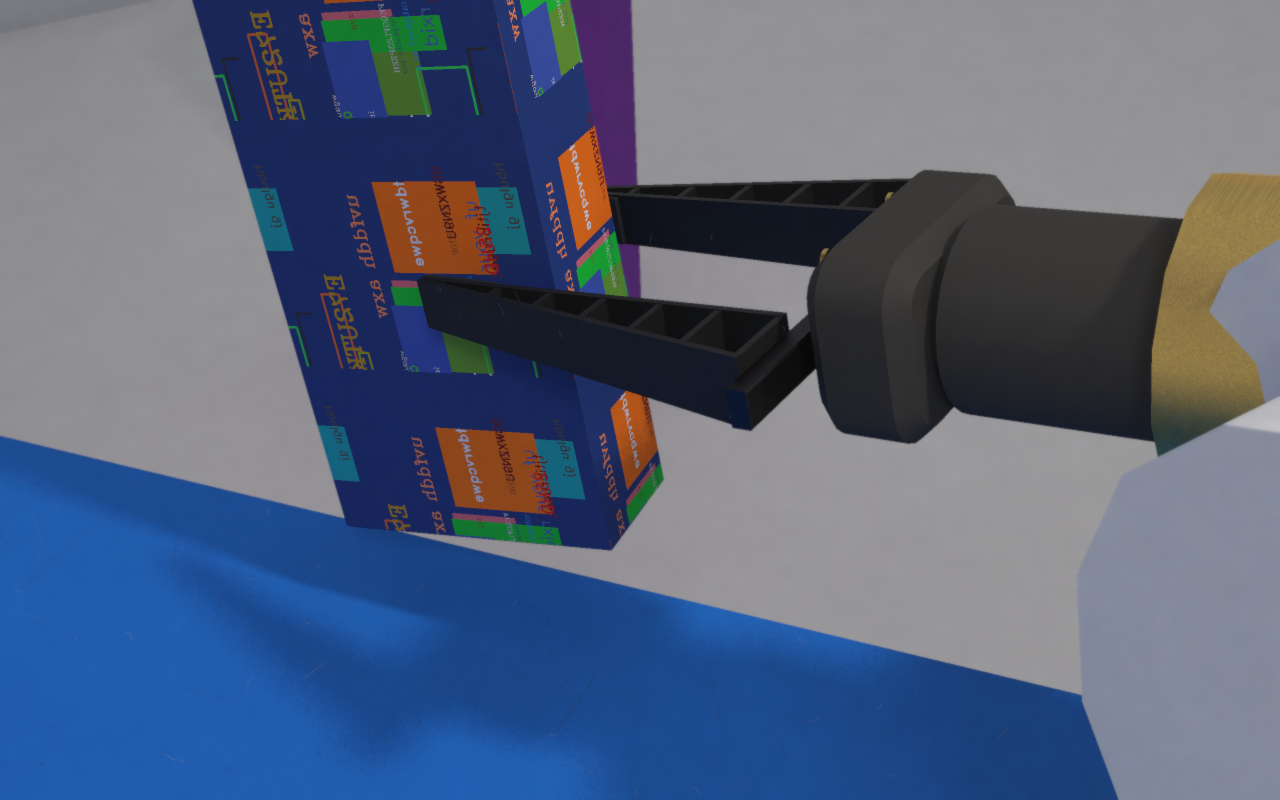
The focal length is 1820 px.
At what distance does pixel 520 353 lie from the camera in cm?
47.6

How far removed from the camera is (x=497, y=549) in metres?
1.903

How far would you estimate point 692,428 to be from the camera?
206.2 centimetres

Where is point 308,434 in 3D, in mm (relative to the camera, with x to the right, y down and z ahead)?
(-378, 39, 2073)

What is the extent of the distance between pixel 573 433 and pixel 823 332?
0.119 meters

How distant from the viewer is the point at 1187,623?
232mm

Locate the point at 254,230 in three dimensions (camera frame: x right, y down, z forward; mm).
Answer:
(-518, -228, 2441)

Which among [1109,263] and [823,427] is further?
[823,427]

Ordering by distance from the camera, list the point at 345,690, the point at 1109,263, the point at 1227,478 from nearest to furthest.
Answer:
the point at 1227,478 → the point at 1109,263 → the point at 345,690

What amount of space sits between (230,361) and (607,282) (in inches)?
68.45

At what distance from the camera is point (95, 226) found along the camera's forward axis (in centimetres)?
246.2

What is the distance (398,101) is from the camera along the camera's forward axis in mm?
487

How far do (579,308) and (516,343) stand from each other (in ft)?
0.067

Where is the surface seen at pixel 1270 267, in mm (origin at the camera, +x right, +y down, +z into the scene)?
(122, -26, 352)

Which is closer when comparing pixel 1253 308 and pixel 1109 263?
pixel 1253 308

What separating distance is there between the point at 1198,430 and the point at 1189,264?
34mm

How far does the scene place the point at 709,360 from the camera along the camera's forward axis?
1.386 feet

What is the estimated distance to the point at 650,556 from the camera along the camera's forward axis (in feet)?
6.193

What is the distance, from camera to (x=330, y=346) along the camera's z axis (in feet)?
1.775

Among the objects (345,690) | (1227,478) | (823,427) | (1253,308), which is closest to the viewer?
(1227,478)

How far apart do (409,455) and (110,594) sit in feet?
0.415

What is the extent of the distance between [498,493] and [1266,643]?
1.127 ft

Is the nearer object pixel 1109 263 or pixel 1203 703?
pixel 1203 703
